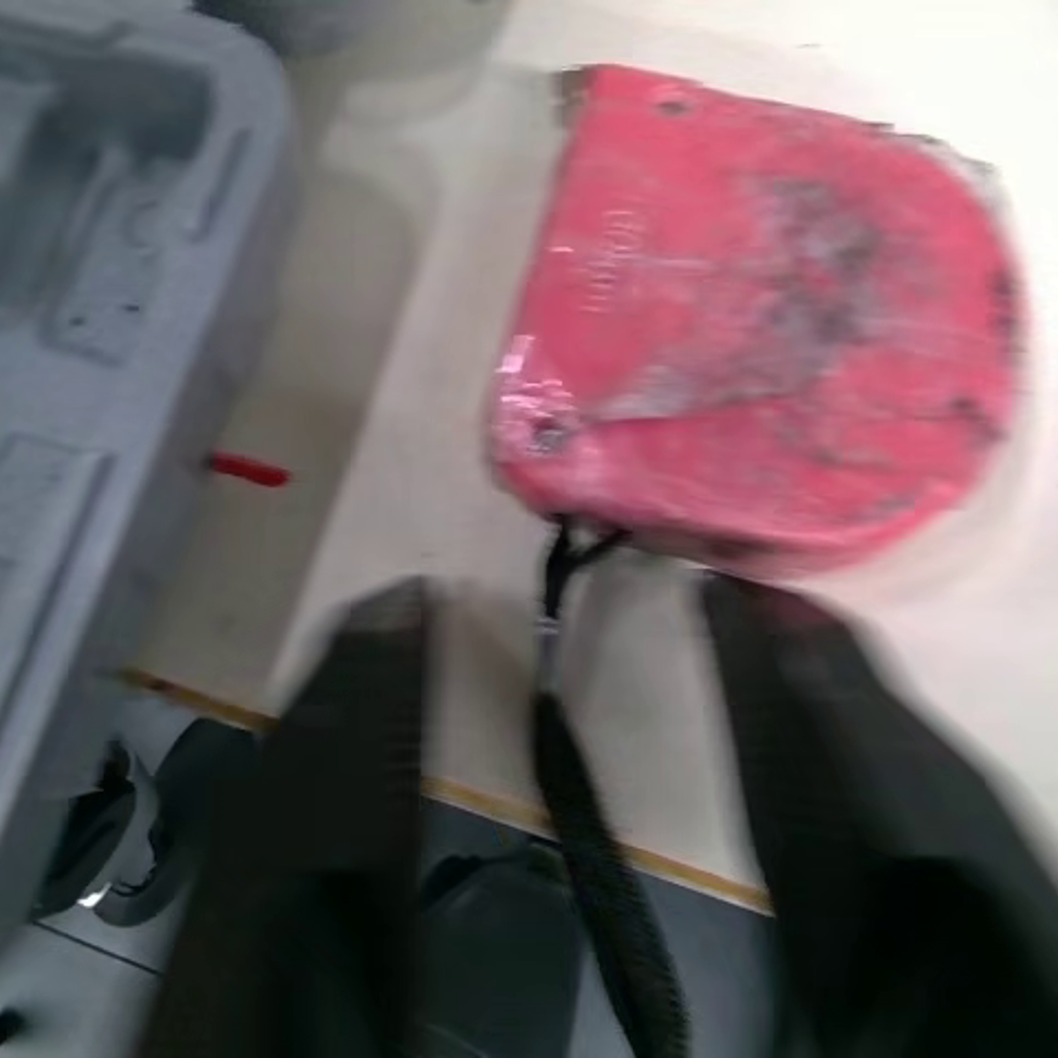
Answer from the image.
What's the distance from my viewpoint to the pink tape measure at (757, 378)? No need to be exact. 88mm
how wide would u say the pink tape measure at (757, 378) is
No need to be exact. 54mm
